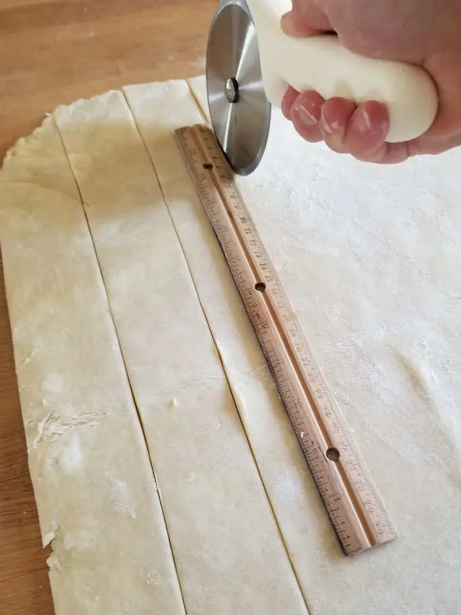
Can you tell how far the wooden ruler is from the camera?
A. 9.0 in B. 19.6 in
B
